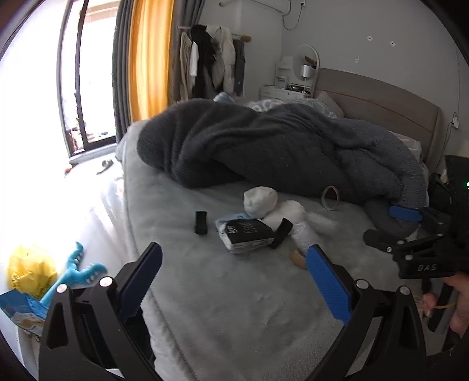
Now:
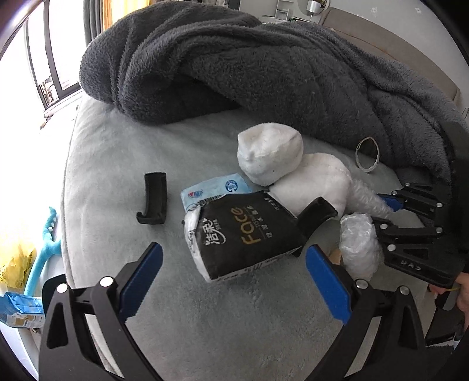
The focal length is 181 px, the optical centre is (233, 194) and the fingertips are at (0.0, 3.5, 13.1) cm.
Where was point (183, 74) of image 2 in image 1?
[213, 159]
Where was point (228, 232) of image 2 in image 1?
[238, 229]
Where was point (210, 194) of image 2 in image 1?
[230, 219]
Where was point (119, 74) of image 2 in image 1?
[172, 152]
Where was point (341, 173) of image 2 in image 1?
[298, 208]
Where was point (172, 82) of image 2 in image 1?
[207, 163]
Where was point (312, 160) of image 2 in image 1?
[283, 204]
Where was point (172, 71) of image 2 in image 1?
[207, 157]
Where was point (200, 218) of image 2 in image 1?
[226, 225]
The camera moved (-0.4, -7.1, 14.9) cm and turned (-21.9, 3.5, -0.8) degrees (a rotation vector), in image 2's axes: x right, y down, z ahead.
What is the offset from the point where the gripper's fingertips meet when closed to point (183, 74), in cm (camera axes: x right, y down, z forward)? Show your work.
In image 1: (213, 159)
Lens distortion: too large to triangulate
Estimated depth ≈ 17.2 cm
Right of the camera ≈ -5.8 cm
Down from the camera ≈ -14.1 cm
From the fingertips = (right, down, depth) - fingertips = (-5.8, -14.1, 17.2) - (0.0, 3.5, 13.1) = (-5.8, -17.6, 4.1) cm
Between the fingers? no
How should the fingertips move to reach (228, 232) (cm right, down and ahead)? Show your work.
In image 1: (238, 229)
Lens distortion: small
Without the rotation = (238, 229) rotated by (21.9, -3.5, 0.8) degrees = (227, 159)
Shift in y = 159 - 232 = -73 px
Pixels from centre = 159 - 194 = -35 px
Depth = (focal length * move down - pixels from centre * move ahead) / shift = (181 * (-7.1) - (-35) * 14.9) / (-73) = (-1285.1 - (-521.5)) / (-73) = -763.6 / (-73) = 10.5 cm
Right of the camera = (x - centre x) * depth / focal length = (228 - 233) * 10.5 / 181 = -0.3 cm
Down from the camera = (y - centre y) * depth / focal length = (232 - 194) * 10.5 / 181 = 2.2 cm
From the fingertips = (right, down, depth) - fingertips = (-0.3, 2.2, 10.5) - (0.0, 3.5, 13.1) = (-0.3, -1.3, -2.6) cm
Between the fingers? no
